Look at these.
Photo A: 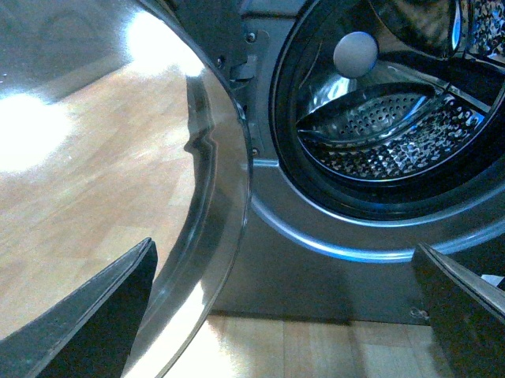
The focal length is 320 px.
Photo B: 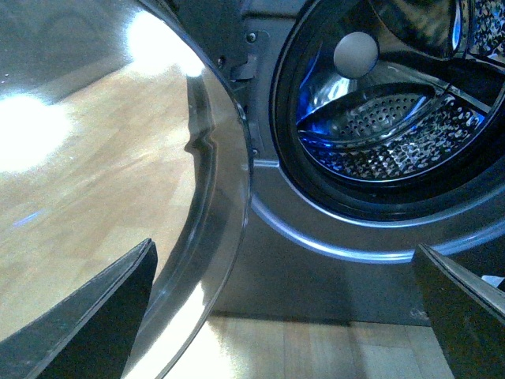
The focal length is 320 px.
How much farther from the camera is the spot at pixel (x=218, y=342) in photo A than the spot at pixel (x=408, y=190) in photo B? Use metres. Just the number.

0.106

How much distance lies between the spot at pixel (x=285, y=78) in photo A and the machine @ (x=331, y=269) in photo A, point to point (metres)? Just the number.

0.342

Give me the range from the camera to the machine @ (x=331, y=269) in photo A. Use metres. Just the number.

0.559

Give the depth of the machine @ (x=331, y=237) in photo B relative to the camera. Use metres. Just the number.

0.520

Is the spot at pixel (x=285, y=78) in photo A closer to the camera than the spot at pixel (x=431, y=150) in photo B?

yes

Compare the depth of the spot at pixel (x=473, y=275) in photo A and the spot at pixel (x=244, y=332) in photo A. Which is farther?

spot at pixel (x=244, y=332) in photo A

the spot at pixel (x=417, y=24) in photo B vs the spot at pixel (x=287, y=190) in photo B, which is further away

spot at pixel (x=417, y=24) in photo B

